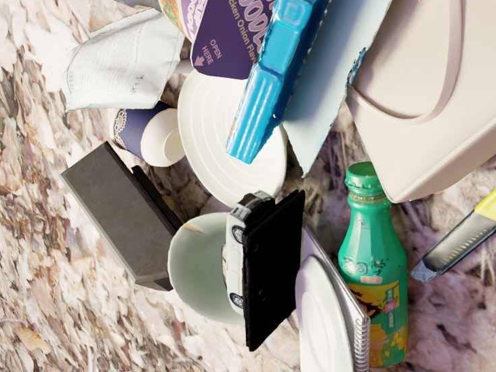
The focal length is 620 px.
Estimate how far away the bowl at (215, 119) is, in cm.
71.6
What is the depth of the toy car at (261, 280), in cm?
68.8
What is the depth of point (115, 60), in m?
0.810
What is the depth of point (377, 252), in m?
0.593
